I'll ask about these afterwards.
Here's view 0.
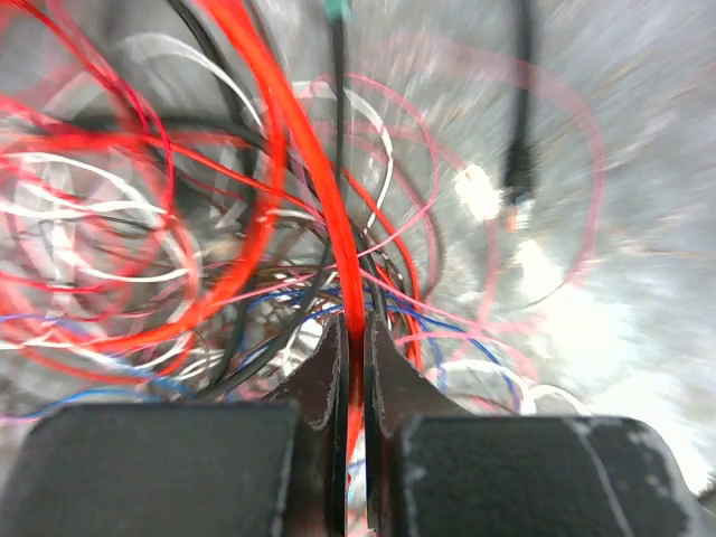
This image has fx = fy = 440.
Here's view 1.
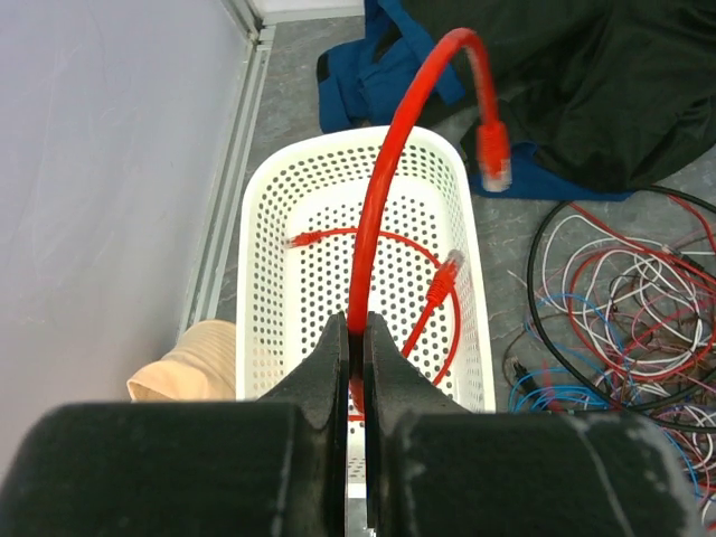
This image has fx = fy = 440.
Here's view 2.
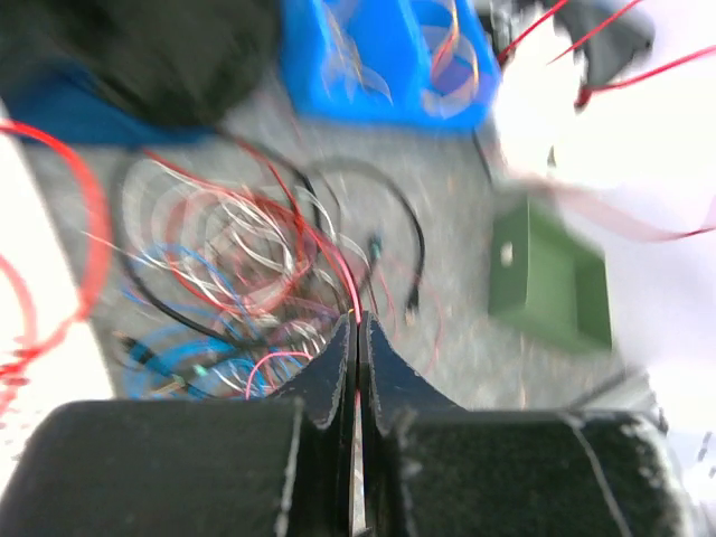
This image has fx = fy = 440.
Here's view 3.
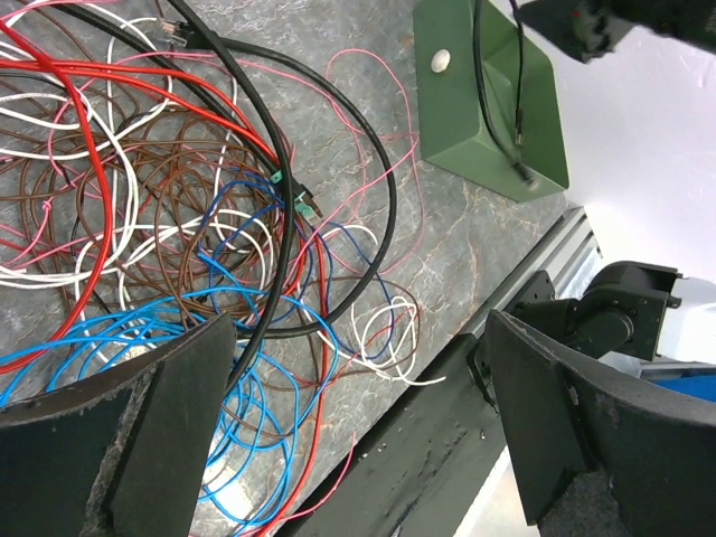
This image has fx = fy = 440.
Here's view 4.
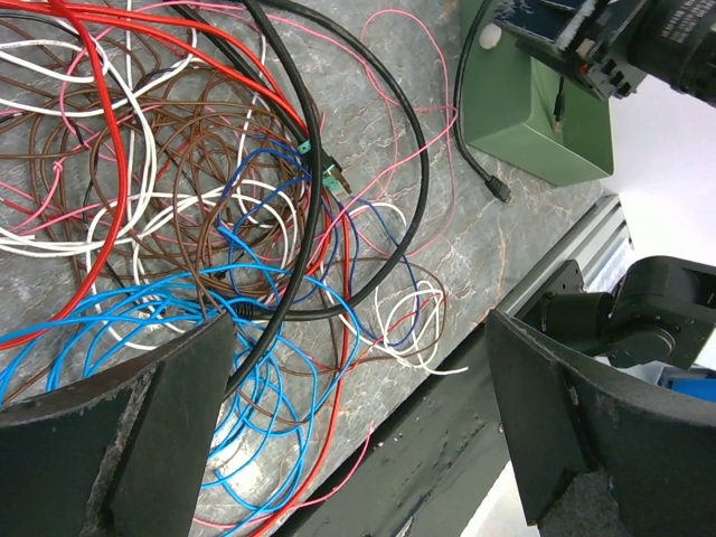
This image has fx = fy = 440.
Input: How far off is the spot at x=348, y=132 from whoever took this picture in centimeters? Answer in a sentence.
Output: The distance between the lens and the spot at x=348, y=132 is 31.5 centimeters.
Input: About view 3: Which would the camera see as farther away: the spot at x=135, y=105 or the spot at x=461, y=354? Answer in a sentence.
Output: Seen from the camera, of the spot at x=135, y=105 and the spot at x=461, y=354 the further one is the spot at x=461, y=354.
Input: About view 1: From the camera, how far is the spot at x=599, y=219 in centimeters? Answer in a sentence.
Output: By my estimate, the spot at x=599, y=219 is 47.6 centimeters from the camera.
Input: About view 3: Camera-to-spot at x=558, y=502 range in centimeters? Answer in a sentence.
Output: The distance from the camera to the spot at x=558, y=502 comes out to 9.4 centimeters.
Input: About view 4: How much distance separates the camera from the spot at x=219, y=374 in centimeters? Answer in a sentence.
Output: Looking through the camera, the spot at x=219, y=374 is about 13.5 centimeters away.
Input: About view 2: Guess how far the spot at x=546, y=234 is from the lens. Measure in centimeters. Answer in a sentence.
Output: The spot at x=546, y=234 sits 70.3 centimeters from the camera.
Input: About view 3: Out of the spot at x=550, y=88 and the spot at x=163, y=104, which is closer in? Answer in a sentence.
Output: Looking at the spot at x=550, y=88 and the spot at x=163, y=104, what sits nearer the lens is the spot at x=163, y=104.
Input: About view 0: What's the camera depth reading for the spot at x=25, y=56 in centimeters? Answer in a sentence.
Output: The estimated depth of the spot at x=25, y=56 from the camera is 21.5 centimeters.
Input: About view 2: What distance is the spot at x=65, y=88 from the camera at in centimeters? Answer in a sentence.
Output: The spot at x=65, y=88 sits 36.4 centimeters from the camera.
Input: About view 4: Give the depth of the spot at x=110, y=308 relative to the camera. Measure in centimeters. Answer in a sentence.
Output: The spot at x=110, y=308 is at a depth of 18.7 centimeters.
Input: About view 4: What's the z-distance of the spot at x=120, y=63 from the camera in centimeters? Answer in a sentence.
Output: Along the camera's viewing axis, the spot at x=120, y=63 is 21.9 centimeters out.
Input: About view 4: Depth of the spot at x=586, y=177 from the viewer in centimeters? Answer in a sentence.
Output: Along the camera's viewing axis, the spot at x=586, y=177 is 47.4 centimeters out.
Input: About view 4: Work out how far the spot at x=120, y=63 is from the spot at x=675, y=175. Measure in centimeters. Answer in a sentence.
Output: The real-world distance between the spot at x=120, y=63 and the spot at x=675, y=175 is approximately 66.0 centimeters.
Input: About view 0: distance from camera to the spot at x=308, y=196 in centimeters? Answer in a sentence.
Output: The distance between the lens and the spot at x=308, y=196 is 21.5 centimeters.
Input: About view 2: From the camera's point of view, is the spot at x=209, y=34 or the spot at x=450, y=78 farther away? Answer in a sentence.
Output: Ranking the spot at x=450, y=78 and the spot at x=209, y=34 by depth, the farther comes out as the spot at x=450, y=78.
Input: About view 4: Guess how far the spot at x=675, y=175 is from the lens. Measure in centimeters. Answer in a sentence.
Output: The picture puts the spot at x=675, y=175 at a depth of 58.9 centimeters.
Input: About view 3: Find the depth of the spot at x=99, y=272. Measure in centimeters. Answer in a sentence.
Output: The estimated depth of the spot at x=99, y=272 from the camera is 18.7 centimeters.
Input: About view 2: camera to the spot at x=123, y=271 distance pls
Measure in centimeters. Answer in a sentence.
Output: The depth at the spot at x=123, y=271 is 39.2 centimeters.
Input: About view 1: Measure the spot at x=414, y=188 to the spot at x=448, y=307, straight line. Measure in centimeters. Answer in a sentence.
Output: The vector from the spot at x=414, y=188 to the spot at x=448, y=307 has a length of 14.9 centimeters.
